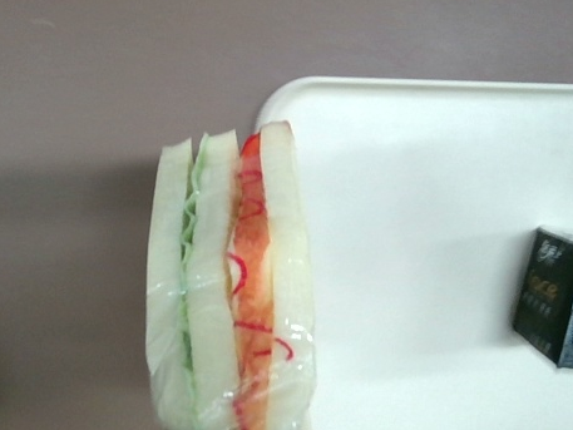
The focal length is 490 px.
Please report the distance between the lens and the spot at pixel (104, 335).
313 mm

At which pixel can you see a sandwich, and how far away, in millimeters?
(227, 291), 130 mm

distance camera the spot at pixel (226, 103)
291 mm

